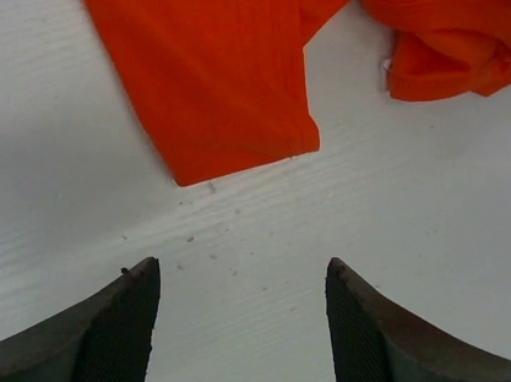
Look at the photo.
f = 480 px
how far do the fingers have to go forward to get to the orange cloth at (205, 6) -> 130 mm.
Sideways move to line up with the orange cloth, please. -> Left: 17 mm.
